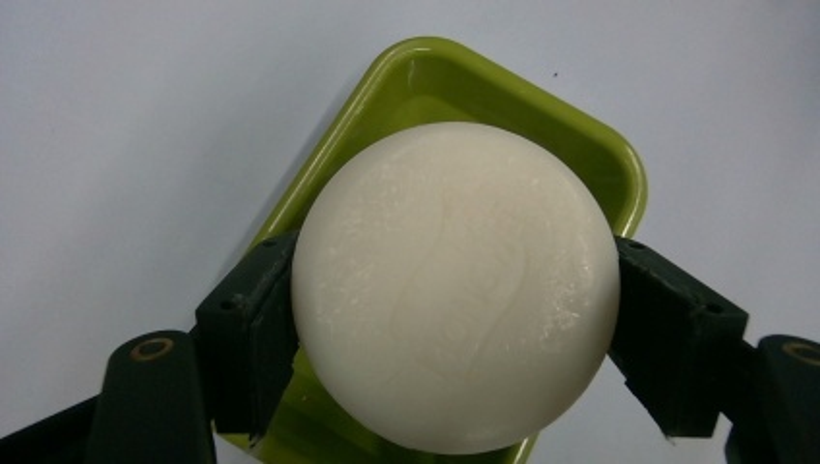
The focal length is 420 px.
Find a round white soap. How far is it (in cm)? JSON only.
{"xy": [457, 285], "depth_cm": 7.3}
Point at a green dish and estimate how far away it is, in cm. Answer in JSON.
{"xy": [432, 82], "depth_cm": 14.4}
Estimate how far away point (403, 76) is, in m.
0.138
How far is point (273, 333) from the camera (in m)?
0.074
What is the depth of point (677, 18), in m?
0.186
